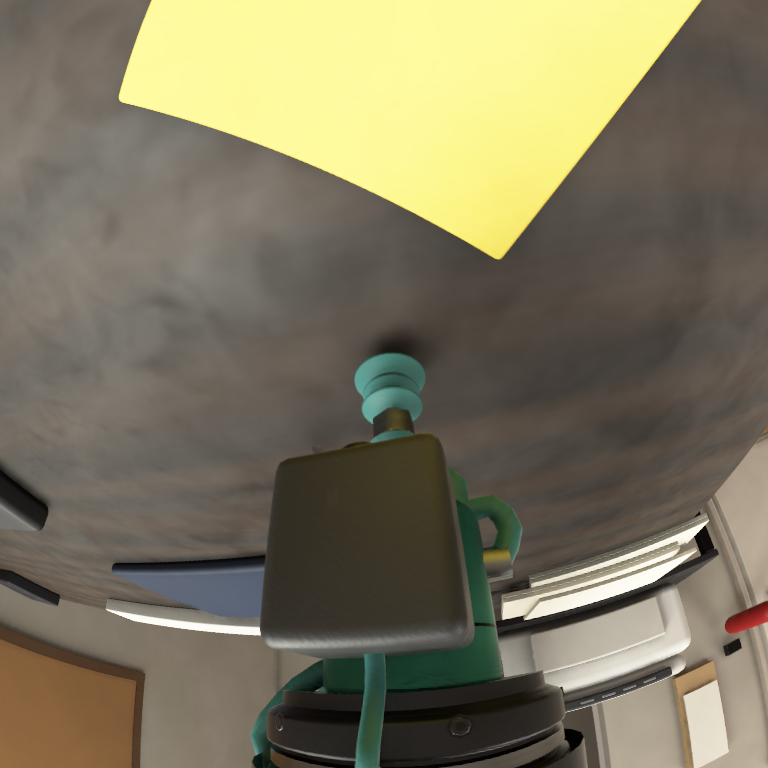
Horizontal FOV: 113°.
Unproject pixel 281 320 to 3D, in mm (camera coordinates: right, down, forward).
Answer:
(-35, -22, 128)

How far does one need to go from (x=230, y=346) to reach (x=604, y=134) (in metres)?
0.14

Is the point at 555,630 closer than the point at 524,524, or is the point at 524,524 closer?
the point at 524,524

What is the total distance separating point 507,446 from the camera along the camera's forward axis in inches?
7.49

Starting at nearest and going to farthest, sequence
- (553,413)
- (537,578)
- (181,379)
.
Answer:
(181,379)
(553,413)
(537,578)

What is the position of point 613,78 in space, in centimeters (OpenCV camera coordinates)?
(6.0, -8.0, 6.7)

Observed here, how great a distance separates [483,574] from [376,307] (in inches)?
3.43

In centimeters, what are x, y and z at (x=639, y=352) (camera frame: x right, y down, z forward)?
(11.4, -1.4, 14.7)

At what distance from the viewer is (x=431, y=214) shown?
9.8cm

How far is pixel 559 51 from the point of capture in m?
0.06

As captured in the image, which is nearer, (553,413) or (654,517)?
(553,413)

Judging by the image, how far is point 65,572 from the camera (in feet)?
1.41

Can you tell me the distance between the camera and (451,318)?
0.13 meters

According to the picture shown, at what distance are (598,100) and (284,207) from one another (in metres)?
0.09

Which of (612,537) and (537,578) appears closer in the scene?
(612,537)

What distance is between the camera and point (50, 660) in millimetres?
671

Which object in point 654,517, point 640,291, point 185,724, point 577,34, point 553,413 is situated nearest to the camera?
point 577,34

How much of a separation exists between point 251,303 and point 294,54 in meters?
0.08

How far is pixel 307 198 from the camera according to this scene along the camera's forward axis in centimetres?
9.8

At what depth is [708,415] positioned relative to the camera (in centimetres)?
18.9

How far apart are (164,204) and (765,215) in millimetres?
222

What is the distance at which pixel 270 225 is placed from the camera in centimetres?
10.3

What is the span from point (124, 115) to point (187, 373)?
0.10 m
